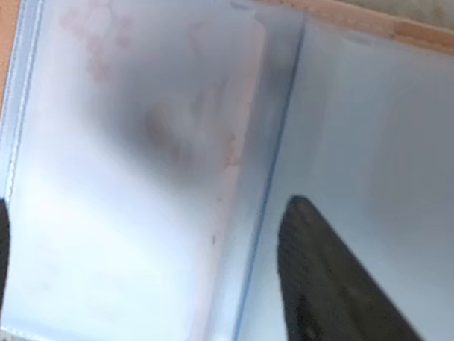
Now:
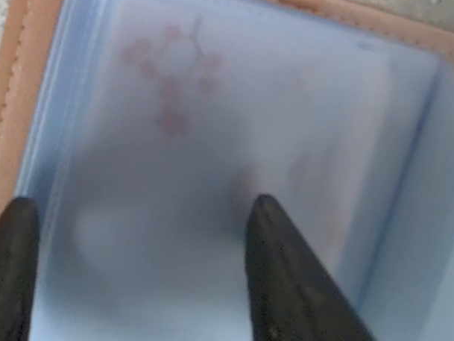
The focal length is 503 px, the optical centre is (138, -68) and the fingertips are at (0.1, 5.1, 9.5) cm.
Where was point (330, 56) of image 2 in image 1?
[212, 16]
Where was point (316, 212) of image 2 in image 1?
[214, 139]
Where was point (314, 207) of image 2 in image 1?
[212, 135]
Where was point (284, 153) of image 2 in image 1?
[185, 93]
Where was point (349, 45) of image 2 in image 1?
[225, 7]
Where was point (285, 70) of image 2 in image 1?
[179, 28]
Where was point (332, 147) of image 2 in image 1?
[221, 87]
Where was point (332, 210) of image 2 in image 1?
[227, 137]
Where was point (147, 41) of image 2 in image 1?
[77, 10]
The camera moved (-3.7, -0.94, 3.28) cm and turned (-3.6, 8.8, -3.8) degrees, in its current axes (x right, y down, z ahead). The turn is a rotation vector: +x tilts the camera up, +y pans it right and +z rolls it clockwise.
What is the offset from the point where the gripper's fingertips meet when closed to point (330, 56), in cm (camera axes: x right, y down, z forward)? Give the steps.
In image 1: (212, 16)
Lens distortion: small
With the camera's turn undone = (212, 16) rotated by (3.6, -8.8, 3.8) degrees = (129, -15)
Parallax in x = 129 - 330 = -201 px
Pixels from centre = 129 - 138 = -9 px
Depth = (focal length * move right - pixels from centre * move ahead) / parallax = (503 * (-3.7) - (-9) * 3.28) / (-201) = (-1861.1 - (-29.52)) / (-201) = -1831.58 / (-201) = 9.1 cm
Right of the camera = (x - centre x) * depth / focal length = (330 - 138) * 9.1 / 503 = 3.5 cm
Down from the camera = (y - centre y) * depth / focal length = (56 - (-68)) * 9.1 / 503 = 2.2 cm
From the fingertips = (right, down, depth) - fingertips = (3.5, 2.2, 9.1) - (0.1, 5.1, 9.5) = (3.4, -2.9, -0.4) cm
Would closing now pinch that exact spot? no
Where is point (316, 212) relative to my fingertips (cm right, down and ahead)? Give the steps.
In image 1: (214, 139)
Lens distortion: small
With the camera's turn undone = (214, 139) rotated by (3.6, -8.8, 3.8) degrees = (123, 103)
Parallax in x = 123 - 316 = -193 px
Pixels from centre = 123 - 138 = -15 px
Depth = (focal length * move right - pixels from centre * move ahead) / parallax = (503 * (-3.7) - (-15) * 3.28) / (-193) = (-1861.1 - (-49.2)) / (-193) = -1811.9 / (-193) = 9.4 cm
Right of the camera ~ 3.3 cm
Down from the camera ~ 4.9 cm
From the fingertips = (right, down, depth) - fingertips = (3.3, 4.9, 9.4) - (0.1, 5.1, 9.5) = (3.2, -0.2, -0.1) cm
Would closing now pinch that exact spot? maybe
